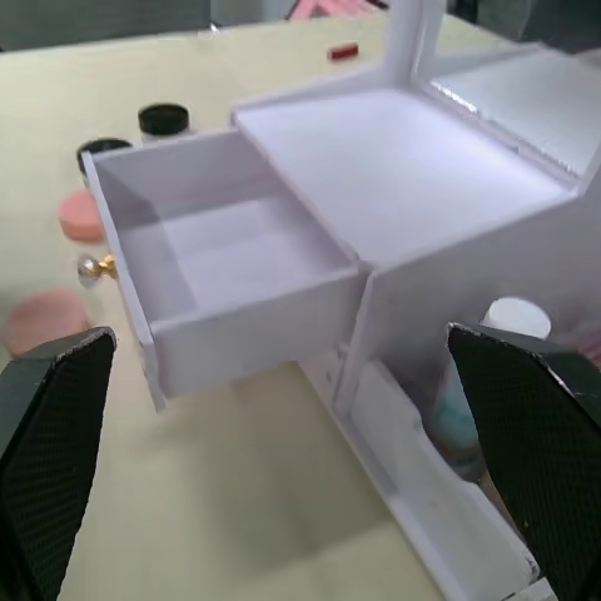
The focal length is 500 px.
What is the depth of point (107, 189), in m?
0.283
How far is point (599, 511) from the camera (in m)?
0.061
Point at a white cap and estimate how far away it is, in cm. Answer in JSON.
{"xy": [511, 313], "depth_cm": 18.8}
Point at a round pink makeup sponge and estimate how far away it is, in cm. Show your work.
Location: (53, 313)
Opposite edges: (4, 333), (81, 304)
Span in pixels = √((81 - 4)² + (333 - 304)²) = 82 px
Real span ≈ 5.0 cm
Distance = focal length × real span / span in pixels = 500 × 5.0 / 82 = 30.5 cm
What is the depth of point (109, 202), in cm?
28.8
